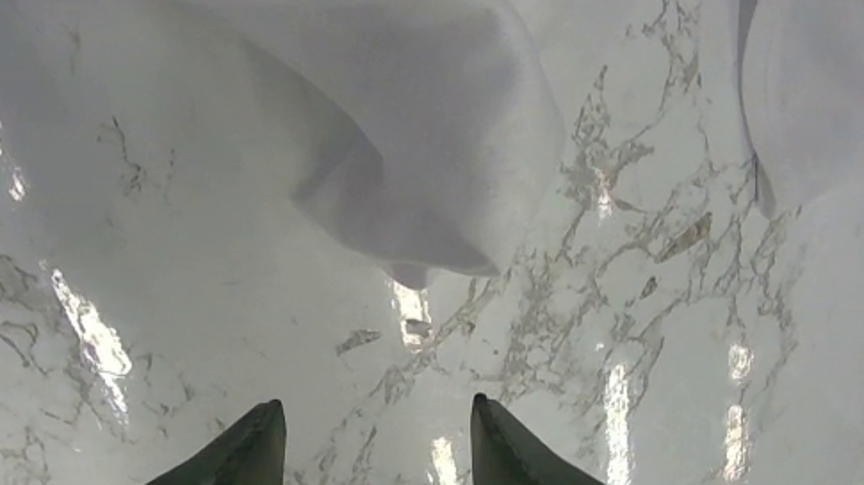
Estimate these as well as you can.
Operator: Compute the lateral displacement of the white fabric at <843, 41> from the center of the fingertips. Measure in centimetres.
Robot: right by 16.2
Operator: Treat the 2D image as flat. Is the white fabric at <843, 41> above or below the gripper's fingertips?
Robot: Above.
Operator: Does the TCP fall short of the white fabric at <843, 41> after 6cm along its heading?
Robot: Yep.
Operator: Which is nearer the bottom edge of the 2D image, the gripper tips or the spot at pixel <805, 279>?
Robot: The gripper tips.
